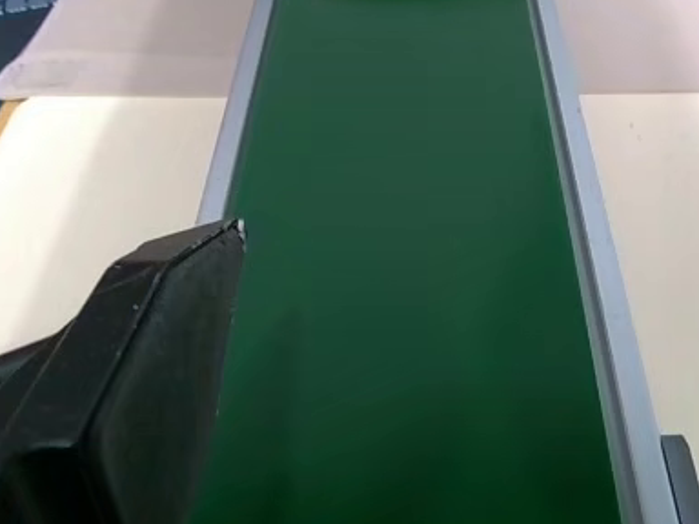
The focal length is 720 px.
Q: How far away does pixel <454, 415> sit from the point where this was shot, in metres? A rough figure will do.
A: about 0.12 m
Q: What's the 3D distance pixel <461, 60> to the green conveyor belt @ <401, 230>, in metres? A rough figure will do.
A: about 0.07 m
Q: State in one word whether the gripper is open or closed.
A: Open
Q: I'd like to know the distance between pixel <678, 155> and pixel <286, 157>. (Unit: metres) A rough figure will do.
A: about 0.17 m
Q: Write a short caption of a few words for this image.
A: Empty conveyor seen from above
Q: From the camera, how far is the green conveyor belt @ <401, 230>, in metres? A rough figure will do.
A: about 0.15 m
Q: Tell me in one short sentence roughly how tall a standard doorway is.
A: A standard doorway is roughly two metres tall.
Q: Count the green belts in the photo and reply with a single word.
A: One
